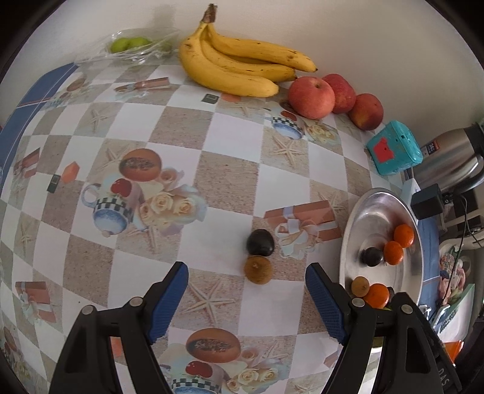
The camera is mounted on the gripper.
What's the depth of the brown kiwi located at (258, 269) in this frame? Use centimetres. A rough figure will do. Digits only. 16
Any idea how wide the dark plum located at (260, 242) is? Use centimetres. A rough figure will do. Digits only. 3
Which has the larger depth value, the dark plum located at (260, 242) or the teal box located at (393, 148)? teal box
